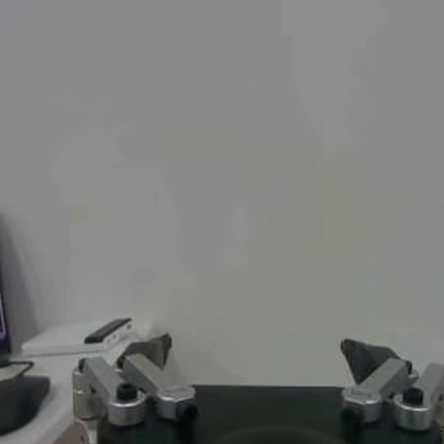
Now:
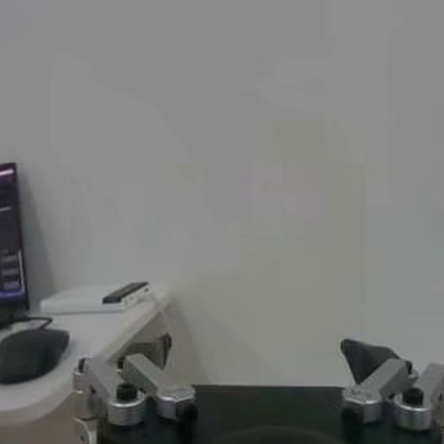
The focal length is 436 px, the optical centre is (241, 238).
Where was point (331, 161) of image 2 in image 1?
[305, 190]
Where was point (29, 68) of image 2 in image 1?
[3, 110]
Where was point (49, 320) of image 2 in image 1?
[30, 364]
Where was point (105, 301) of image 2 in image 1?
[87, 341]
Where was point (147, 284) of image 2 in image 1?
[129, 321]
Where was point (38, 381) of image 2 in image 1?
[18, 433]
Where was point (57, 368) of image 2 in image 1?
[37, 417]
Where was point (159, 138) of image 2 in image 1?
[135, 174]
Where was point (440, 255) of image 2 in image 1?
[418, 277]
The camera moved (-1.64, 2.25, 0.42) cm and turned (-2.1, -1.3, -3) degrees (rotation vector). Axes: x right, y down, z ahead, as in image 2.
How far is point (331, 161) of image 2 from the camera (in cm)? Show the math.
In image 1: (305, 190)
Lens distortion: small
Corrected for the turn = (305, 190) rotated by (2.1, 1.3, 3) degrees = (318, 177)
Shift in y = 177 - 161 = 16 px
Pixels from centre = 177 - 238 = -61 px
Depth = (focal length · move down - pixels from centre · move ahead) / shift = (436 · 2.25 - (-61) · 0.42) / 16 = (981 - (-25.62)) / 16 = 1006.62 / 16 = 62.9 cm
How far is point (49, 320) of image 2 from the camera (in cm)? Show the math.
In image 1: (30, 364)
Lens distortion: small
Corrected for the turn = (30, 364) rotated by (2.1, 1.3, 3) degrees = (38, 335)
Shift in y = 335 - 320 = 15 px
Pixels from centre = 335 - 238 = 97 px
Depth = (focal length · move down - pixels from centre · move ahead) / shift = (436 · 2.25 - 97 · 0.42) / 15 = (981 - 40.74) / 15 = 940.26 / 15 = 62.7 cm
